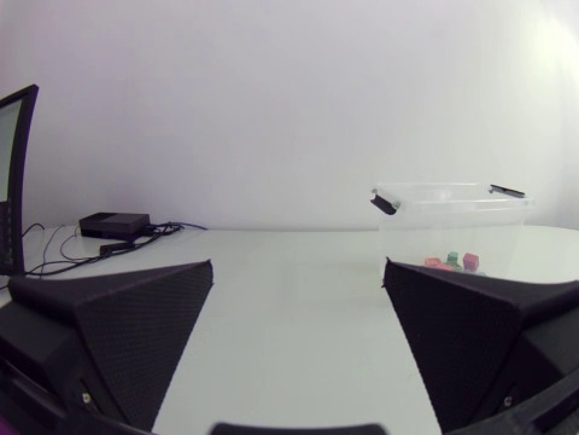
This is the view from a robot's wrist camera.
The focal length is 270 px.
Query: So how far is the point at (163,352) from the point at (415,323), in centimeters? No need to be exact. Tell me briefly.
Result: Somewhere around 8 cm.
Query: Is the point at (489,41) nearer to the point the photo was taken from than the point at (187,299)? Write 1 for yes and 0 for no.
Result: 0
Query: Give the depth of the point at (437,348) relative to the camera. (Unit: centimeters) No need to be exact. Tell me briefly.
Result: It's about 7 cm away.
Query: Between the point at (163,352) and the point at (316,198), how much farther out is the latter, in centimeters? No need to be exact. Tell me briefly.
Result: 72 cm behind.
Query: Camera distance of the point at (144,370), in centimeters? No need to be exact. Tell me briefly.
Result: It's about 6 cm away.
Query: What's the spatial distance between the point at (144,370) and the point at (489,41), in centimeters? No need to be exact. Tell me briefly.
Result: ~107 cm
